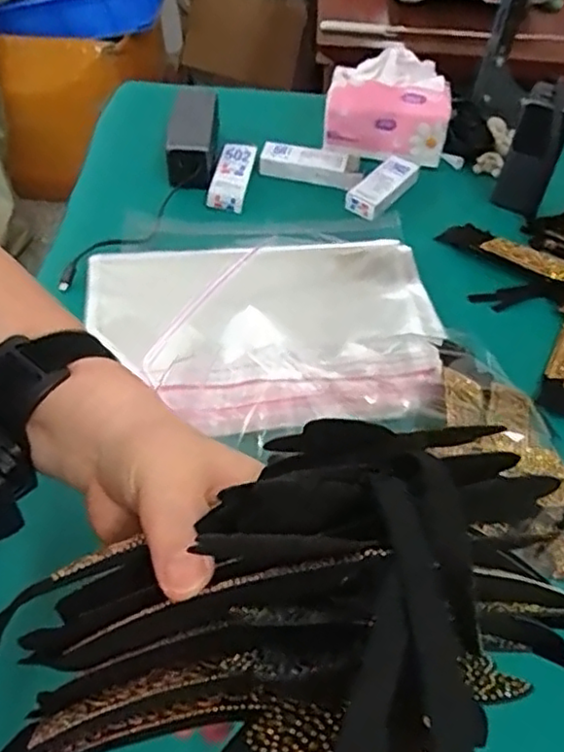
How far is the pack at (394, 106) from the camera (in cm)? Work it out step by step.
Endpoints: (325, 106), (451, 106)
True size ≈ 15.4 cm
Size in the image = 451 - 325 = 126 px
Focal length ≈ 660 px
Distance = focal length * true size / size in the image = 660 * 15.4 / 126 = 80.7 cm
